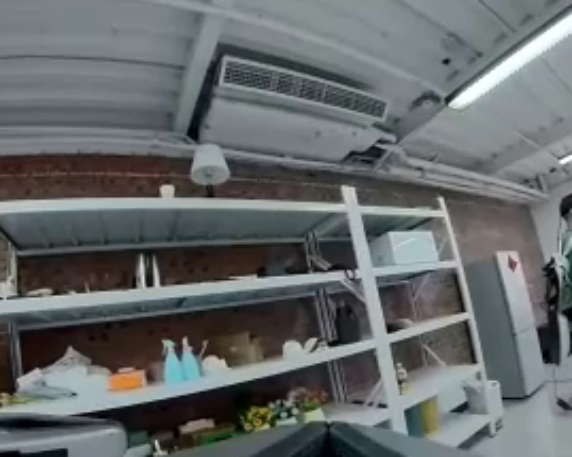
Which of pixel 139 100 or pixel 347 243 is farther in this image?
pixel 347 243

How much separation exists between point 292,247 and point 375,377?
117.1cm

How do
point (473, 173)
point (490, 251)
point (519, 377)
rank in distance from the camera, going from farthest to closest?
point (490, 251) > point (473, 173) > point (519, 377)

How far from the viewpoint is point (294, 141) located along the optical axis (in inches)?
91.24

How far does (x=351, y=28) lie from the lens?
1.803m

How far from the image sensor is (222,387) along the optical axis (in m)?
1.752

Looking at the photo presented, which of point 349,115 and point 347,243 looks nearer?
point 349,115

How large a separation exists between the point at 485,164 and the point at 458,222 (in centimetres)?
101.2

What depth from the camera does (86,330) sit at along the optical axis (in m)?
1.601

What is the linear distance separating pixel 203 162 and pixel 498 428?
2.679 metres

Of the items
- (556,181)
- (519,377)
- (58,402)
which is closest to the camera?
(58,402)

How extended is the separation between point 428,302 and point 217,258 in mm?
1911

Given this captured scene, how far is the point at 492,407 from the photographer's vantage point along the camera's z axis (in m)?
1.785

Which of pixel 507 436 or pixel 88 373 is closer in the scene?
pixel 88 373

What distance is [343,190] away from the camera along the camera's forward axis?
6.156ft

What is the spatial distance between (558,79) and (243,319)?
10.776 ft

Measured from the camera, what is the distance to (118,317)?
164.9cm

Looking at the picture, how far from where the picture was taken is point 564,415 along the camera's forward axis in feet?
5.156

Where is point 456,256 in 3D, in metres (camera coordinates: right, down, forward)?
(1.228, 0.177, 2.121)

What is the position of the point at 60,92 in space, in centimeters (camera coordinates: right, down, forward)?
(-142.9, -88.6, 184.6)

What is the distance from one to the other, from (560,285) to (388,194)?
1.724 m

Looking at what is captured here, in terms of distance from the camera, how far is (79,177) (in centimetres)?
191.2

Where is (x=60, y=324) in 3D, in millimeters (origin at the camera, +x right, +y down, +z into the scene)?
(-1204, 459, 1512)
